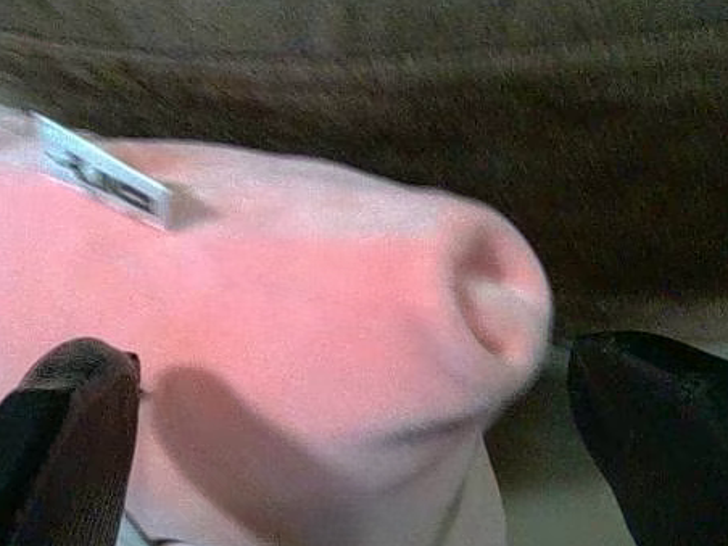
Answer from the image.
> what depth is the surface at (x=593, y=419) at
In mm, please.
around 104 mm
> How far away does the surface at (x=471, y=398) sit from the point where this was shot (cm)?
around 10.0 cm
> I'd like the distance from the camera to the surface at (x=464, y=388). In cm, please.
around 10.0 cm
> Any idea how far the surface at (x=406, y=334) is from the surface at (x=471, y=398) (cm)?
around 1.4 cm
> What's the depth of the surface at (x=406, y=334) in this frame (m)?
around 0.104 m
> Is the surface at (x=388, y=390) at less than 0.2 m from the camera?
yes
